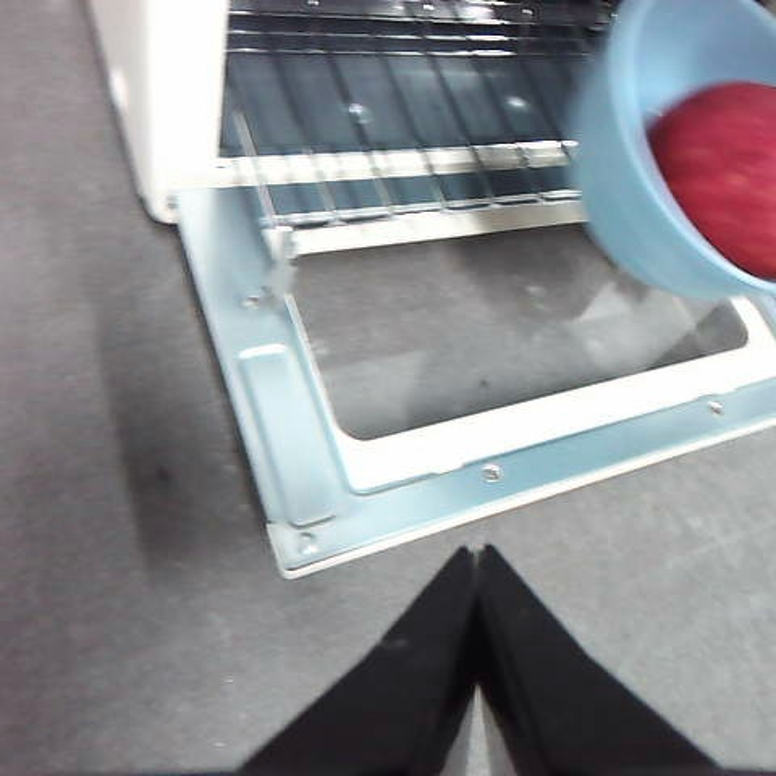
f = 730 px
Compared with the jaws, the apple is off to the right.
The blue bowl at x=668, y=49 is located 26 cm from the end effector's fingertips.
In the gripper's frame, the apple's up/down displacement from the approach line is 6 cm up.
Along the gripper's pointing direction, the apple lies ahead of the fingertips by 17 cm.
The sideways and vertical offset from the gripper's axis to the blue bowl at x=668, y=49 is 8 cm right and 10 cm up.
